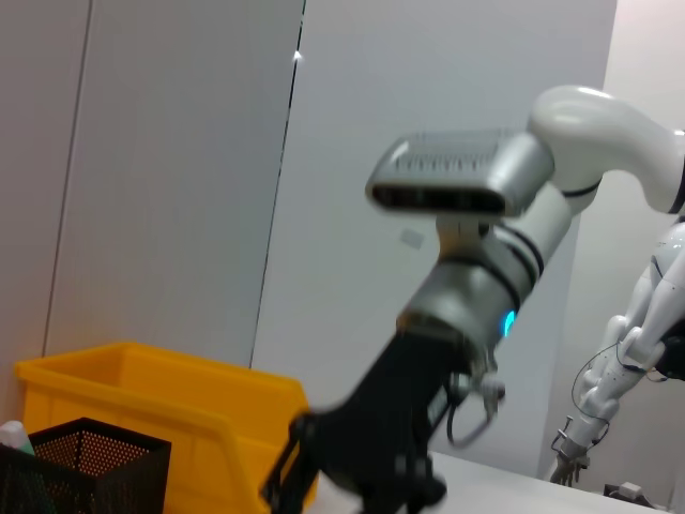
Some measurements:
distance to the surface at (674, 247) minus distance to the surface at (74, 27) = 139.1 centimeters
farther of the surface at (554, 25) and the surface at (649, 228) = the surface at (649, 228)
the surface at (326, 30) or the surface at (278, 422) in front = the surface at (278, 422)
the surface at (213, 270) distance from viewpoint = 78.5 centimeters
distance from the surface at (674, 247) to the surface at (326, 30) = 144.3 centimeters
